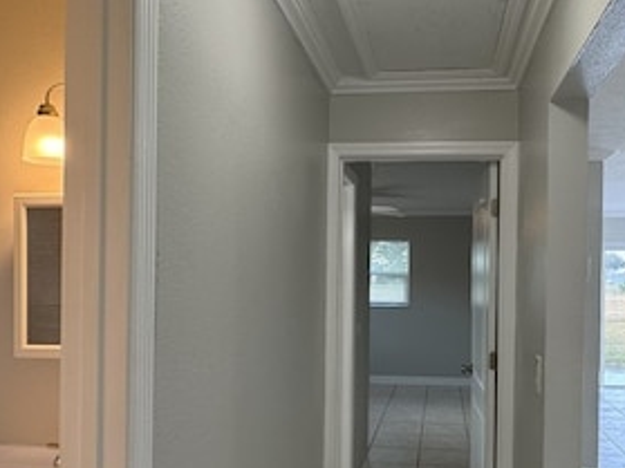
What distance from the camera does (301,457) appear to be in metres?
2.20

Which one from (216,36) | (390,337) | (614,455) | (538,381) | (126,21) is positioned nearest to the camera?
(126,21)

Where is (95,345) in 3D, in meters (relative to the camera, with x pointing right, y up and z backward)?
(-0.37, -0.20, -1.03)

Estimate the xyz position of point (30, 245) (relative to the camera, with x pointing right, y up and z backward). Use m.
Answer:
(-0.95, -0.05, -2.11)

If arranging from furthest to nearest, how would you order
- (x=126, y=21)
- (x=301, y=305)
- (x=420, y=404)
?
(x=420, y=404) → (x=301, y=305) → (x=126, y=21)

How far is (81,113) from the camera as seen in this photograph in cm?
107

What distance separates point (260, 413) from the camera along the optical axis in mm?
1694

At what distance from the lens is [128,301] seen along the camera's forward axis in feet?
3.37

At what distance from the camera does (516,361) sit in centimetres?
236

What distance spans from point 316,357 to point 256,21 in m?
1.39

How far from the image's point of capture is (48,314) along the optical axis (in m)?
2.10

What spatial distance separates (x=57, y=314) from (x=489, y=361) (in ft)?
6.11

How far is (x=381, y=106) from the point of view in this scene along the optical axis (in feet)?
8.87

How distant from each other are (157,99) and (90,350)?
1.56 feet

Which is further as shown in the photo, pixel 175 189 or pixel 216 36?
pixel 216 36

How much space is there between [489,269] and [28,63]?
2104 millimetres

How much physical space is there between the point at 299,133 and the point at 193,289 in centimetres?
109

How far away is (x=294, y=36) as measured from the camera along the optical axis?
2.13m

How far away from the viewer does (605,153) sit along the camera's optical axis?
4.15m

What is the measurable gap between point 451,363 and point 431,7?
22.1 ft

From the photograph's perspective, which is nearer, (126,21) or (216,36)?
(126,21)

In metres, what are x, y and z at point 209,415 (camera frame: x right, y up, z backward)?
(-0.23, -0.43, -1.32)

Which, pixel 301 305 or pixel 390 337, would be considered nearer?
pixel 301 305
